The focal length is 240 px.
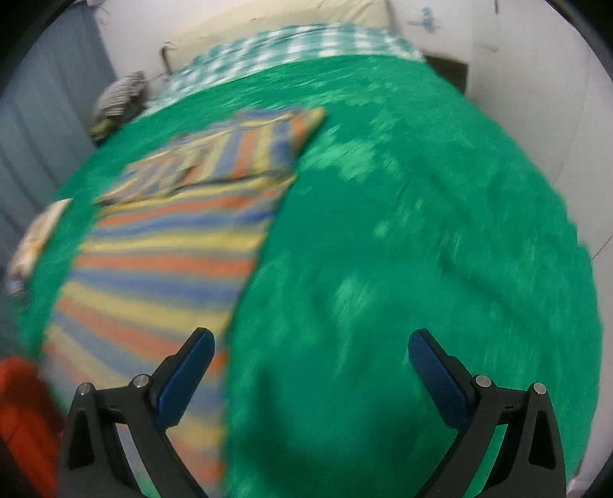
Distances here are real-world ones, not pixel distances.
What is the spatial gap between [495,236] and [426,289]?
94 mm

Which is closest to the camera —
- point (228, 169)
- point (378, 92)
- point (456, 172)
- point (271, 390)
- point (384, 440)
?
point (384, 440)

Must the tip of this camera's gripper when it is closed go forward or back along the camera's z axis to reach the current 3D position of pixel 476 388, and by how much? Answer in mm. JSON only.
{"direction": "back", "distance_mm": 76}

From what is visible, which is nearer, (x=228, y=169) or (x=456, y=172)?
(x=456, y=172)

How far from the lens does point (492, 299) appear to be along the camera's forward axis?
5.27 inches

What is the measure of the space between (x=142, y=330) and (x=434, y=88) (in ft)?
2.116

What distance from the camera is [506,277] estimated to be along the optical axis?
13.9cm

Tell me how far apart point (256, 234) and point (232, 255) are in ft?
0.094

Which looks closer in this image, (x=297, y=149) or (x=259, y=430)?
(x=259, y=430)

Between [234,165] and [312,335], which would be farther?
[234,165]

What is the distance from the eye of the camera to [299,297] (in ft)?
0.552

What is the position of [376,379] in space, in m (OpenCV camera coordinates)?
(0.043, 0.076, 0.127)

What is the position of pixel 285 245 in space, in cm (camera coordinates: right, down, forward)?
(-1.9, -1.0, 19.7)

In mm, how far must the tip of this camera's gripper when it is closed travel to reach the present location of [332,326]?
30

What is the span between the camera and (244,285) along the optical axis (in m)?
0.181

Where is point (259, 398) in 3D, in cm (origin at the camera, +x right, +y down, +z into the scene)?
(-3.1, 9.2, 13.1)

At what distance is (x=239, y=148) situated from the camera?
299 mm

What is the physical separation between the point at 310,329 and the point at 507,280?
6.48 inches

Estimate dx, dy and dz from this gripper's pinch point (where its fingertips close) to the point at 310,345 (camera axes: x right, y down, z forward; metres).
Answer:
(0.001, 0.022, 0.018)

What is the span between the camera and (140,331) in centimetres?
16.7

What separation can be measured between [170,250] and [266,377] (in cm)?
16.3

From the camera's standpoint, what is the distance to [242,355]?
14.9 cm

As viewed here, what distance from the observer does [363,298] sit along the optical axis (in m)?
0.159

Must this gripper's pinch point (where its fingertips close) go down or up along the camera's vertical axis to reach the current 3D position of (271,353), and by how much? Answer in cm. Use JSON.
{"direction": "down", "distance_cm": 2.8}

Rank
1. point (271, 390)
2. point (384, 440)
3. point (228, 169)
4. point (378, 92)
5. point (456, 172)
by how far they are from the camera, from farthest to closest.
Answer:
point (378, 92), point (228, 169), point (456, 172), point (271, 390), point (384, 440)

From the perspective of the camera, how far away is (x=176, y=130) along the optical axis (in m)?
0.475

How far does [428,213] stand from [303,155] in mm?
163
